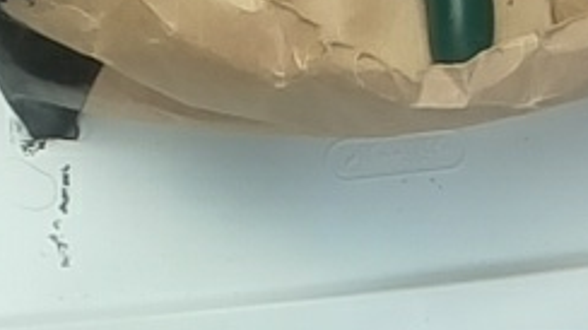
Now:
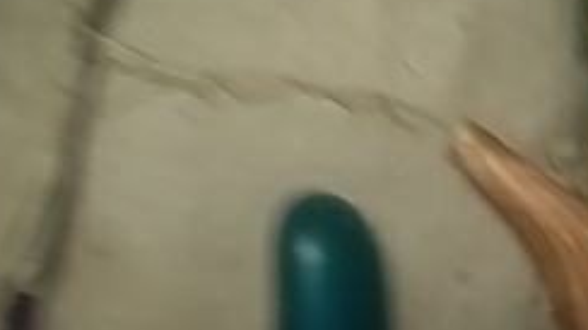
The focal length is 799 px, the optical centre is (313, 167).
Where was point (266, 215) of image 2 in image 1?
out of view
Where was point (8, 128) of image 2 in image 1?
out of view
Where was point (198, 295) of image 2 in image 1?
out of view
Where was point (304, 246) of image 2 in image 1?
out of view
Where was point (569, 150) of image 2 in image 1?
out of view
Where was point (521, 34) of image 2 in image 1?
out of view
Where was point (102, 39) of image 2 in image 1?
out of view
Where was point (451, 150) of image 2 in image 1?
out of view
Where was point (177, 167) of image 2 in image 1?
out of view
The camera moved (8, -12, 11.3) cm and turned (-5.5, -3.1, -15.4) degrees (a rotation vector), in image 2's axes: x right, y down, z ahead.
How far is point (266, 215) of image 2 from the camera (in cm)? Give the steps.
In image 1: out of view, so can't triangulate
Depth by eye: about 16.4 cm
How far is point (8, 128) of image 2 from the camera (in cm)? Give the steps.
In image 1: out of view, so can't triangulate
Depth by eye: about 16.4 cm
